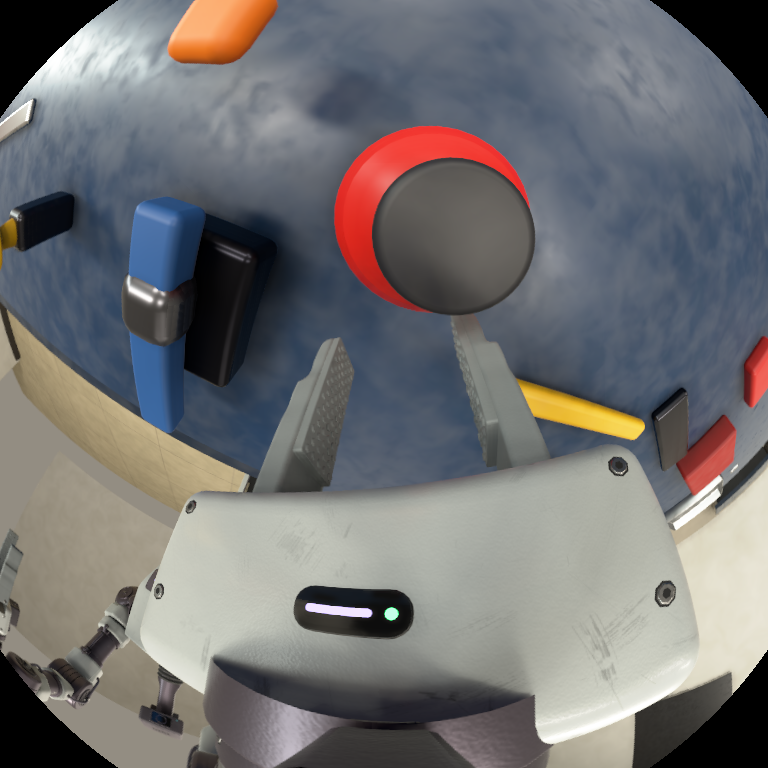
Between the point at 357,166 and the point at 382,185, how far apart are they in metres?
0.02

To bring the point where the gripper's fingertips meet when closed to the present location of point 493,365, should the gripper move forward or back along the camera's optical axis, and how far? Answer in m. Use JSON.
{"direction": "back", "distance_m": 0.058}

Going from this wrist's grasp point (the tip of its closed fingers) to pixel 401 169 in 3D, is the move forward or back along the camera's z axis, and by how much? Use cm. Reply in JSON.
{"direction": "back", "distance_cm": 5.5}

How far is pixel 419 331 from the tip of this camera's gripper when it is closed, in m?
0.10

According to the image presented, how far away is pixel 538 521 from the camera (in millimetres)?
35

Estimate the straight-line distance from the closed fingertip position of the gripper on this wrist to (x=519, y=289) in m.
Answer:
0.14

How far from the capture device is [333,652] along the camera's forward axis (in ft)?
0.09

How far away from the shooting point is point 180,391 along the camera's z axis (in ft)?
0.71

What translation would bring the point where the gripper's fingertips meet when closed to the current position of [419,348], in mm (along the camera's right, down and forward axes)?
(24, -7, 109)

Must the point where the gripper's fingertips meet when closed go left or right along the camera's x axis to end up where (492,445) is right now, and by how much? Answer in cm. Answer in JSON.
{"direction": "right", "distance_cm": 2.3}

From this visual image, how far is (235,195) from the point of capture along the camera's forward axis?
0.17m

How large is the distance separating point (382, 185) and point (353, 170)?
0.074 ft

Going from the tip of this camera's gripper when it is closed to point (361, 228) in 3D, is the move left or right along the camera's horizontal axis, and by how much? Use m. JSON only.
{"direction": "left", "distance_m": 0.018}

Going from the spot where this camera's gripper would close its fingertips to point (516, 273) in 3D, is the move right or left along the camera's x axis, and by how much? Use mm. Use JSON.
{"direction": "right", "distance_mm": 34}

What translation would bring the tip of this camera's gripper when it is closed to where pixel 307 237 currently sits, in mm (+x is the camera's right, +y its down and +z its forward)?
(-68, -89, 50)

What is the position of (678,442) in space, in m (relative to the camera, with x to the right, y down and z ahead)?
(0.535, 0.106, 0.301)

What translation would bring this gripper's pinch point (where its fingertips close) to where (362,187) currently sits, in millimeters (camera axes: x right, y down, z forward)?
(-17, -59, -43)

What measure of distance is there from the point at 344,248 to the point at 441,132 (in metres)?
0.07

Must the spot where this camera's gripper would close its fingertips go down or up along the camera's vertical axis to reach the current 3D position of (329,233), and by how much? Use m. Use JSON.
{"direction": "up", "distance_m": 0.090}

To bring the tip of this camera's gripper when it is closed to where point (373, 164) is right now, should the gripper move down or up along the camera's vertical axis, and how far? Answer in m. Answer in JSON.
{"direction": "up", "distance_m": 0.068}
